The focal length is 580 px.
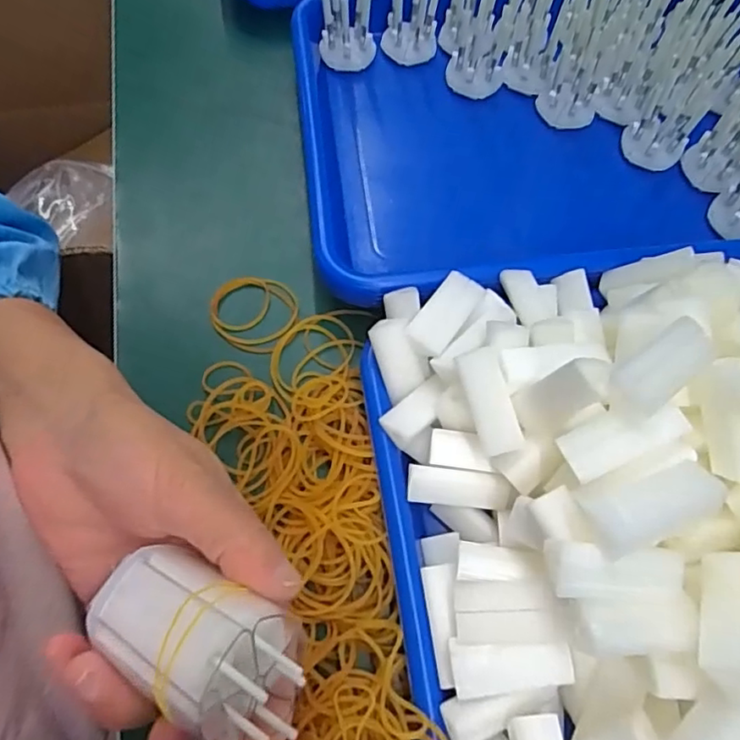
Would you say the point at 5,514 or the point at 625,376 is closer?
the point at 625,376

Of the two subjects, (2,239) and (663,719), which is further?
(2,239)

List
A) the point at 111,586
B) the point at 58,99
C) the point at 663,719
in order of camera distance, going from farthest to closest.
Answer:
the point at 58,99 → the point at 663,719 → the point at 111,586

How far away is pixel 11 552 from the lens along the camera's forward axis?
24.1 cm

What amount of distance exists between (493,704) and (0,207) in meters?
0.331

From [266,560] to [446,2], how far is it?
398mm

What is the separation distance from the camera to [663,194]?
0.364m

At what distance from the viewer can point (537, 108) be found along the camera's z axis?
37.9 cm

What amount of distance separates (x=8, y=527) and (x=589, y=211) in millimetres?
359

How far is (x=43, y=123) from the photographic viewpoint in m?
0.693

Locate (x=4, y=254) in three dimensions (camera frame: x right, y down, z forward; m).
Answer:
(-0.185, -0.060, 0.293)

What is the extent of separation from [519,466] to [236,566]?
0.121 m

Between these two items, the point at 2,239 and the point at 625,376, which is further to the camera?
the point at 2,239

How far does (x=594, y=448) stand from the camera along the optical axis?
0.718 feet

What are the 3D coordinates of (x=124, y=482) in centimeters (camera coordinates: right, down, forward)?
(-8.3, 3.7, 20.5)

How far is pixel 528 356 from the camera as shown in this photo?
0.813 ft

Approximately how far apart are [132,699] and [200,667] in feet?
0.131

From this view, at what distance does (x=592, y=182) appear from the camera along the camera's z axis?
1.225ft

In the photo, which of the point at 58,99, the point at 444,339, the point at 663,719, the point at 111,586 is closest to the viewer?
the point at 111,586

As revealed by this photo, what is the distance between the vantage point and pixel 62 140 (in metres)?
0.713

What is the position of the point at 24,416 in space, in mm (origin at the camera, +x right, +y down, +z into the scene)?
(-137, 17, 236)

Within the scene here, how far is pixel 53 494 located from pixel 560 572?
0.601 feet

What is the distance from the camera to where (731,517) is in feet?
0.763
